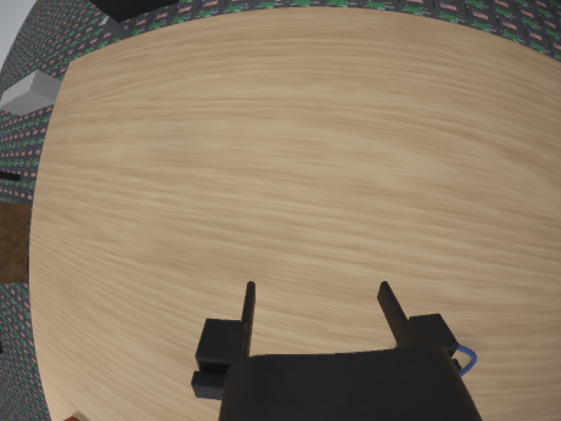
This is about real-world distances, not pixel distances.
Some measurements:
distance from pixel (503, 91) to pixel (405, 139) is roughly 0.122 metres
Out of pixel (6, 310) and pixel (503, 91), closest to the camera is pixel (503, 91).
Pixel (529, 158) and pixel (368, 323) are 0.208 metres apart.
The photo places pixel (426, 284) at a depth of 0.187 metres.
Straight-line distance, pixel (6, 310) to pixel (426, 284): 2.922 metres.
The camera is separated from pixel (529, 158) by 0.169 metres.
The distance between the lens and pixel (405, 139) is 0.200 metres.
